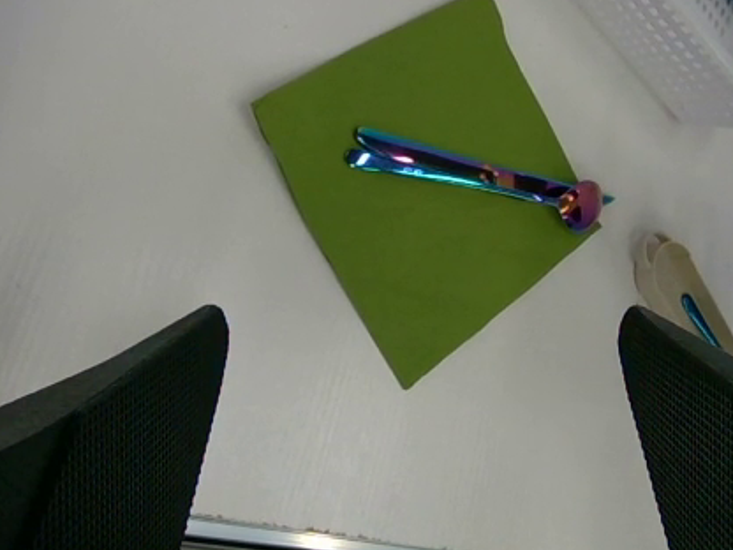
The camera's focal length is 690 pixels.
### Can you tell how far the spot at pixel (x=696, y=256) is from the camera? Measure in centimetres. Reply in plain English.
From the viewpoint of this photo, the spot at pixel (x=696, y=256) is 55.0 centimetres away.

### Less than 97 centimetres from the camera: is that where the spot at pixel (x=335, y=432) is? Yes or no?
Yes.

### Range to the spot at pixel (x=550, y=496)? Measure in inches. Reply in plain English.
In this image, the depth of the spot at pixel (x=550, y=496) is roughly 18.8 inches.

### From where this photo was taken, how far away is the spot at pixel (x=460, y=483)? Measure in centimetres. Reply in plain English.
Looking through the camera, the spot at pixel (x=460, y=483) is about 44.8 centimetres away.

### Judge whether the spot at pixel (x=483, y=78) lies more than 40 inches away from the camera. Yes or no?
No.

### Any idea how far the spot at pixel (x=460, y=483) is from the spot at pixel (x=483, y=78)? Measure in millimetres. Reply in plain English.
The distance separating the spot at pixel (x=460, y=483) and the spot at pixel (x=483, y=78) is roughly 271 millimetres.

